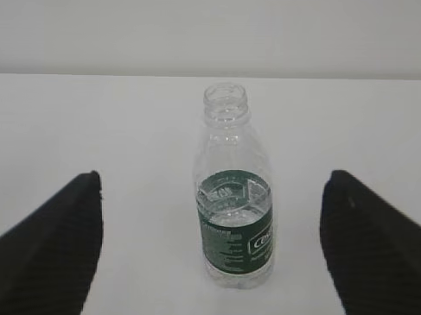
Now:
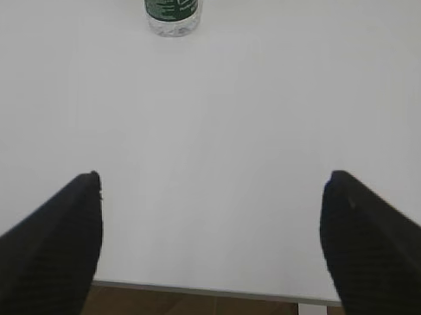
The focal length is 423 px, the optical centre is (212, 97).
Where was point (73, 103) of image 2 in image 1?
out of view
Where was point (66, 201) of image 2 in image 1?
on the gripper
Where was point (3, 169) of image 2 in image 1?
out of view
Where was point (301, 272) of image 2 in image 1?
out of view
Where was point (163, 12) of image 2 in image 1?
[228, 262]
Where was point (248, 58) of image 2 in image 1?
out of view
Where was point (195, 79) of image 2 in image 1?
out of view
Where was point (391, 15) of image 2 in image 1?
out of view
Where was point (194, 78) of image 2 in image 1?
out of view
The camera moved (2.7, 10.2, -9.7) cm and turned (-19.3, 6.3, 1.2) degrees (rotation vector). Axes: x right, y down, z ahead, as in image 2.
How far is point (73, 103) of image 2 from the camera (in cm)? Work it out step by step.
In image 1: out of view, so can't triangulate
Estimated depth ≈ 41.9 cm
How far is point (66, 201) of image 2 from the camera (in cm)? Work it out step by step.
In image 1: it moves with the camera, so can't triangulate
Estimated depth ≈ 9.4 cm
